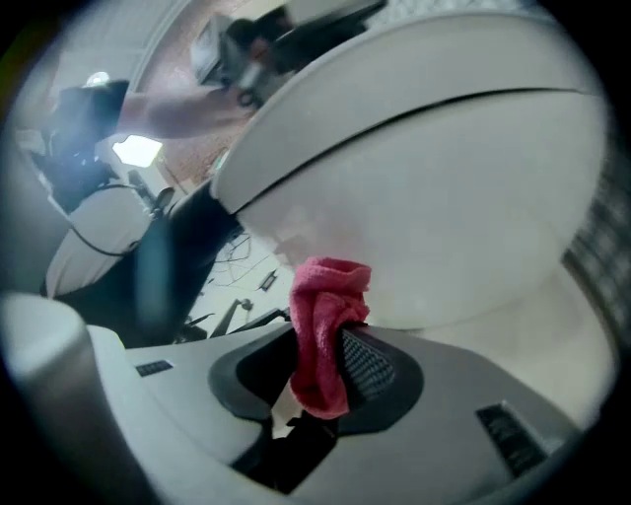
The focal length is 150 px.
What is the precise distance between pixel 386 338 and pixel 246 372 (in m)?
0.073

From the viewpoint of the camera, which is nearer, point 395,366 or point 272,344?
point 395,366

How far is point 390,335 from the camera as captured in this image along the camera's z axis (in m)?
0.072

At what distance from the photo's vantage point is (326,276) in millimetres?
101

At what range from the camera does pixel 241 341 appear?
0.066 m

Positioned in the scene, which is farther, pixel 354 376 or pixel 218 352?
pixel 354 376

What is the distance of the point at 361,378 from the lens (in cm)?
6.9

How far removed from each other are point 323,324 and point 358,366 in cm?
3.5

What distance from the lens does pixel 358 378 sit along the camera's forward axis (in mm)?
72

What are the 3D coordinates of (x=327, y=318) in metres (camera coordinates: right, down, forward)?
(0.008, 0.047, 0.096)

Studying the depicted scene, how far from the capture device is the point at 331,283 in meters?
0.101

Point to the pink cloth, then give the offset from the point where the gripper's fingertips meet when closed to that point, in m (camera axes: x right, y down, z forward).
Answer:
(322, 317), offset (0.012, -0.006, -0.010)

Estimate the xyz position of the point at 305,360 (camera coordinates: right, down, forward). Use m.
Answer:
(-0.008, 0.082, 0.094)

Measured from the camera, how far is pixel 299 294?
0.339 ft

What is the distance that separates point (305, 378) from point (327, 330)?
47 millimetres

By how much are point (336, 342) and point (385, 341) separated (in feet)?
0.133

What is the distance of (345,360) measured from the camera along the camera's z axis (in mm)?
85
